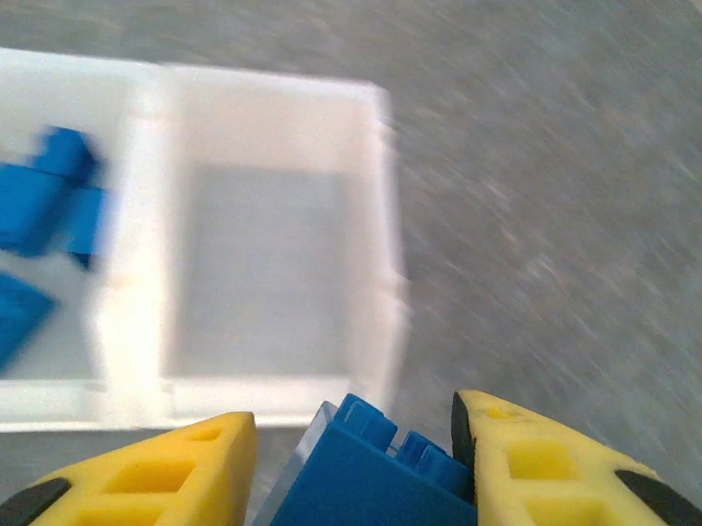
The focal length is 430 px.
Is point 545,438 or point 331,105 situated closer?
point 545,438

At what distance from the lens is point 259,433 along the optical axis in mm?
81

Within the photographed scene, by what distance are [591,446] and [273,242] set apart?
23.3cm

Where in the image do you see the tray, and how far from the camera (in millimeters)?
(274,397), 208 millimeters

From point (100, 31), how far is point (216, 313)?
0.822ft

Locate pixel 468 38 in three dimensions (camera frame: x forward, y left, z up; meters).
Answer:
(0.394, -0.113, 0.207)

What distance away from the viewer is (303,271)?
0.907ft

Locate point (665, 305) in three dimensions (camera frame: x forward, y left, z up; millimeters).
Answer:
(313, -234, -30)

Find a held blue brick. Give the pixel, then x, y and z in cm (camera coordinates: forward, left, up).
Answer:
[368, 477], at (7.2, -0.4, -3.6)

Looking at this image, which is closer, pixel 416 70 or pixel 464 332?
pixel 464 332

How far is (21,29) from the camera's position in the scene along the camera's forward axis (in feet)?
1.051

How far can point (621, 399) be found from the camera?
0.278 meters

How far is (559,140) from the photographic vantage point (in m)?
0.361

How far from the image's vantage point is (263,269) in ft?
0.895

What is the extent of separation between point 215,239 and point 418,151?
0.546 ft

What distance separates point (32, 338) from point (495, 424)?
0.255 m

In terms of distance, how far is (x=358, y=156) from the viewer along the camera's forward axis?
25.5 cm

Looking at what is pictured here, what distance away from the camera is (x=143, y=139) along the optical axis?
0.207 meters

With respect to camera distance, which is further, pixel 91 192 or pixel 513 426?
pixel 91 192

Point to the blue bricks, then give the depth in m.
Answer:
[51,203], 0.241 m
